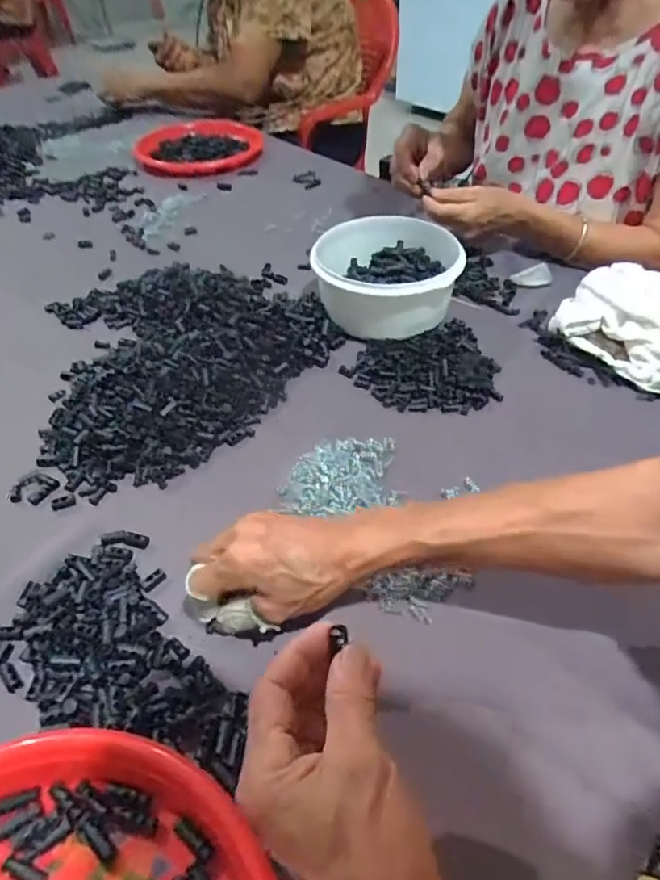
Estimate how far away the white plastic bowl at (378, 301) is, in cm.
60.9
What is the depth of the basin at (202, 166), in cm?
96.4
